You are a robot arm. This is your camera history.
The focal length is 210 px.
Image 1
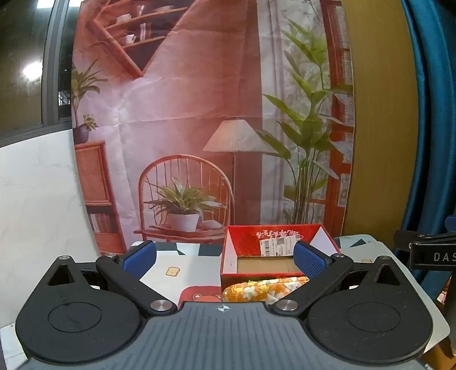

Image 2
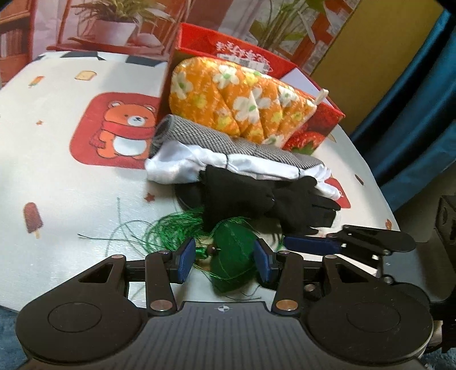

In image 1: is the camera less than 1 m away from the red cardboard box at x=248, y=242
yes
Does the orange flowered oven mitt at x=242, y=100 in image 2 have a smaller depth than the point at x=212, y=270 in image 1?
yes
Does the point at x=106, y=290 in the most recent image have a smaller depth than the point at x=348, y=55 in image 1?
yes
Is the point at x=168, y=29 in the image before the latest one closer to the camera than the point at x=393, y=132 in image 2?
no
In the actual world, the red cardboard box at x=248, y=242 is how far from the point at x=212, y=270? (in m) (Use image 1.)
about 0.145 m
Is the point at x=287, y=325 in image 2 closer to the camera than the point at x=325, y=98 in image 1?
yes
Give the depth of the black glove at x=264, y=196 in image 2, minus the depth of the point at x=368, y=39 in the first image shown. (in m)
-0.322 m
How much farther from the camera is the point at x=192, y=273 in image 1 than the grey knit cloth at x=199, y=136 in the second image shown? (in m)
0.386 m
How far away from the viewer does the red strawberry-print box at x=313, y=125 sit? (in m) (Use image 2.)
about 0.334 m
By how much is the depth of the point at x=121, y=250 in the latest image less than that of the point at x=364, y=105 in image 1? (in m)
0.480 m
